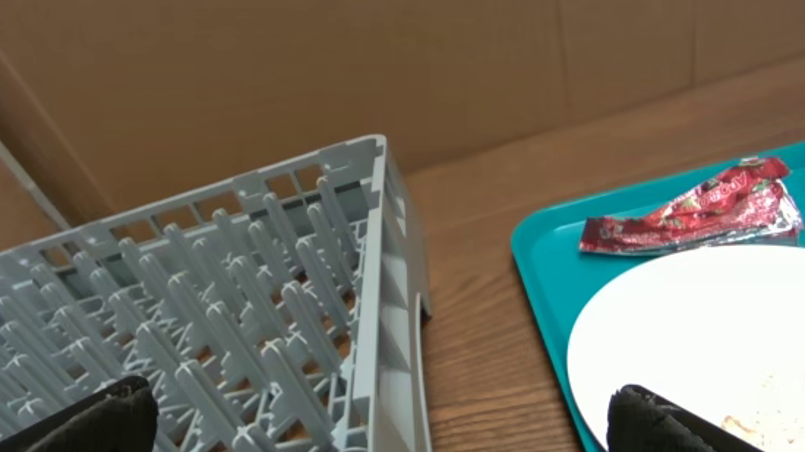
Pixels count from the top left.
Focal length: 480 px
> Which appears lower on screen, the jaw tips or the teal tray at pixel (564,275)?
the jaw tips
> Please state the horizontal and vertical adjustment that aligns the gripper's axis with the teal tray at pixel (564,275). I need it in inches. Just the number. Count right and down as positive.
+5.3, +4.4
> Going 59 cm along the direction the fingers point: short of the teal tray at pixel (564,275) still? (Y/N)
N
